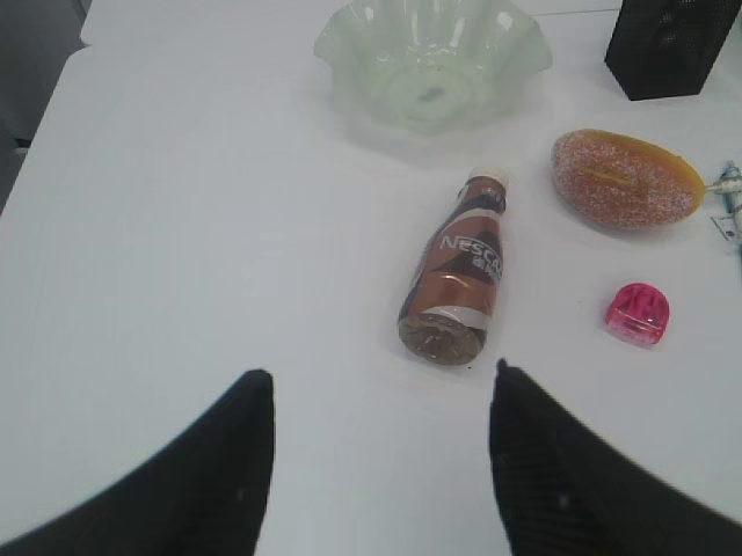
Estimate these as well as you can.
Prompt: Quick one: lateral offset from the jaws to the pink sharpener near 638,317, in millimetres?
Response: 176 to the right

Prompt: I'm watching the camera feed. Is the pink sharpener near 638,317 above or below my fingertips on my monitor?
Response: above

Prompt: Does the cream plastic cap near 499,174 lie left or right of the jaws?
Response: right

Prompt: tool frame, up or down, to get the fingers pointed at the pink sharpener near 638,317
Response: down

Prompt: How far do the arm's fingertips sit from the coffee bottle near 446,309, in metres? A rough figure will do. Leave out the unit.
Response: 0.23

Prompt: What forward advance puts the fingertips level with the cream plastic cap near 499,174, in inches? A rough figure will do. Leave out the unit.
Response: 13

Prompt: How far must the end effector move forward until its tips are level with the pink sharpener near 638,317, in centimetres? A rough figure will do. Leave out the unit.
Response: 25

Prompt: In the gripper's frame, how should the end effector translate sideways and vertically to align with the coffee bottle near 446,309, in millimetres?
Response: 42 to the right; 81 down

